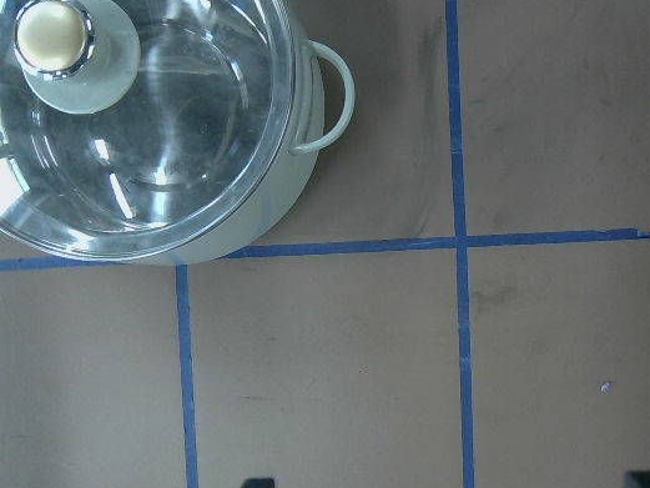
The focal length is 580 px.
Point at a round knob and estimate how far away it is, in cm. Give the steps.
Location: (54, 36)
Endpoints: (16, 35), (89, 35)
Span in the image = 89 - 16 = 73 px
True span ≈ 3.7 cm
Depth = focal length · true span / span in the image = 580 · 3.7 / 73 = 29.4 cm
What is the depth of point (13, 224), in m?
0.37
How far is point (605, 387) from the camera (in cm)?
50.2
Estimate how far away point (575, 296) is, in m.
0.50
